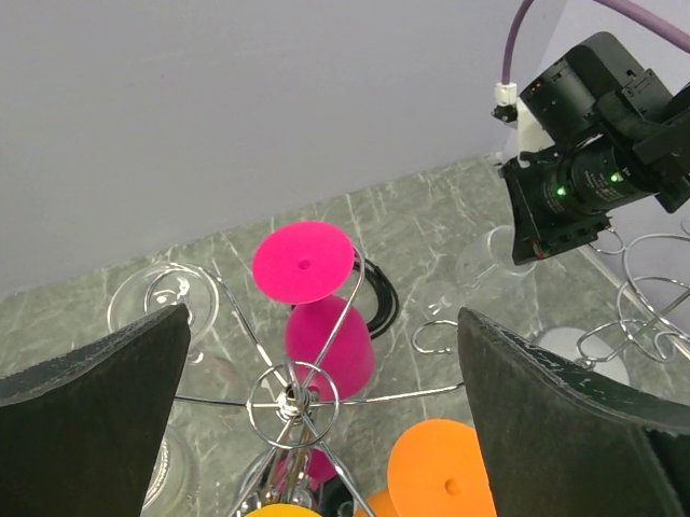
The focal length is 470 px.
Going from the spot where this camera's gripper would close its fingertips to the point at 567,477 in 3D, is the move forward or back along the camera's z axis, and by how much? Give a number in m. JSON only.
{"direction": "back", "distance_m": 0.072}

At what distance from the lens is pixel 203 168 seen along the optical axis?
68.9 cm

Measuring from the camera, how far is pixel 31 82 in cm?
50.5

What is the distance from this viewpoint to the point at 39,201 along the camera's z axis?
60.6cm

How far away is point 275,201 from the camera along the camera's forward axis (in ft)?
2.657

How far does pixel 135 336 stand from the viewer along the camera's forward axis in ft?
0.368

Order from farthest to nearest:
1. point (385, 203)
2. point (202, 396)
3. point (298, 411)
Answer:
point (385, 203), point (202, 396), point (298, 411)

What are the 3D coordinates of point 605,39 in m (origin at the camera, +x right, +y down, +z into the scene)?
(0.181, -0.152, 0.323)

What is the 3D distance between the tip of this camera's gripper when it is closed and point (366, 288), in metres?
0.597

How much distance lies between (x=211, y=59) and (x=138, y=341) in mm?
552

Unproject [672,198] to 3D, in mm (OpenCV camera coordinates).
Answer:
(230, -42, 326)

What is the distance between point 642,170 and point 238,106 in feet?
1.641

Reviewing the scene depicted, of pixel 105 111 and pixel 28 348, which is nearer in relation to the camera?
pixel 105 111

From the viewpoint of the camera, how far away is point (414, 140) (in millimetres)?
862

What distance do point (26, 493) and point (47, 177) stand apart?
0.628 m

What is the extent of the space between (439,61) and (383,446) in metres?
0.590

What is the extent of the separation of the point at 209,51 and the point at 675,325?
82.8cm

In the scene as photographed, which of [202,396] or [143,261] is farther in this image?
[143,261]

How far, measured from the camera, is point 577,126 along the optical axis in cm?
34.0

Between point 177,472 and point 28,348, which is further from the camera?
point 28,348

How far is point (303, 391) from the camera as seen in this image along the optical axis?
0.933 feet

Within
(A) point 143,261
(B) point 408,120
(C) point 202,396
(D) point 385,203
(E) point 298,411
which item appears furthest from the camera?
(D) point 385,203

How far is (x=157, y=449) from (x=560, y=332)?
717mm

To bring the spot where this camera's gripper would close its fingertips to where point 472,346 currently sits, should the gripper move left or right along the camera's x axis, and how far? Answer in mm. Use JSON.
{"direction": "right", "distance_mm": 43}

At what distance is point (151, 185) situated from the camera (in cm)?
67.0

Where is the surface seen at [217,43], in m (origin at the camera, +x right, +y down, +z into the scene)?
(-0.157, -0.264, 0.569)

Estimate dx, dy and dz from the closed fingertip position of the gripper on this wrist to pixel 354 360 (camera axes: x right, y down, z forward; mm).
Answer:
(16, 72, 264)
